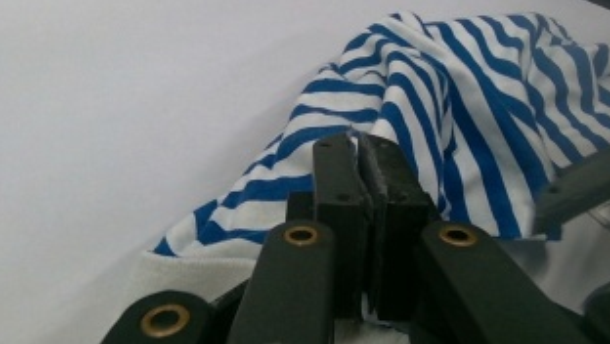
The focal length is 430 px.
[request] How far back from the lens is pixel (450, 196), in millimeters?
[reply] The depth is 184 millimeters.
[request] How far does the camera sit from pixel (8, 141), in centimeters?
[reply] 18.7 centimeters.
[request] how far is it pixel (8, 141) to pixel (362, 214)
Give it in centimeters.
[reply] Around 17.6 centimeters, point to point.
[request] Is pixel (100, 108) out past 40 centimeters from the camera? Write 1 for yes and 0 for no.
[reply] 0
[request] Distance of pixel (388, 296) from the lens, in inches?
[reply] Estimated at 3.4 inches.
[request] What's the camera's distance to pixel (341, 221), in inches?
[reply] It's roughly 3.3 inches from the lens.
